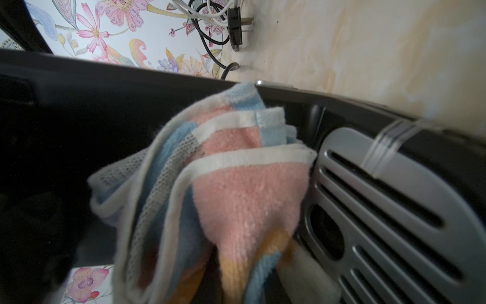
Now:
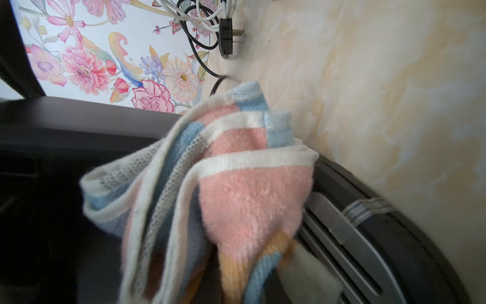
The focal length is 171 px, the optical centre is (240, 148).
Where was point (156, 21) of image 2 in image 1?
[171, 24]
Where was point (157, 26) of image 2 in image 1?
[172, 29]
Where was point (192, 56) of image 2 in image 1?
[206, 55]
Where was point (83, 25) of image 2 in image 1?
[108, 35]
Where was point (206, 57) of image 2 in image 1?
[219, 55]
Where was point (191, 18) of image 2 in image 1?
[202, 15]
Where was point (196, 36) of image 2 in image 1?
[209, 34]
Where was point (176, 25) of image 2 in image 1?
[190, 26]
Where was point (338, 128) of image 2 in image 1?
[351, 96]
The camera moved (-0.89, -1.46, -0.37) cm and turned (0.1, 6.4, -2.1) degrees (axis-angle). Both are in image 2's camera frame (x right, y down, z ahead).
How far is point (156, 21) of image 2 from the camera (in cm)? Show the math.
Same point in image 1: (171, 24)
Lens distortion: small, but non-square pixels can throw off triangulation
Depth ≈ 49.0 cm
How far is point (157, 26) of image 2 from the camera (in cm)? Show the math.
Same point in image 1: (172, 29)
Lens distortion: small, but non-square pixels can throw off triangulation
Depth ≈ 49.7 cm
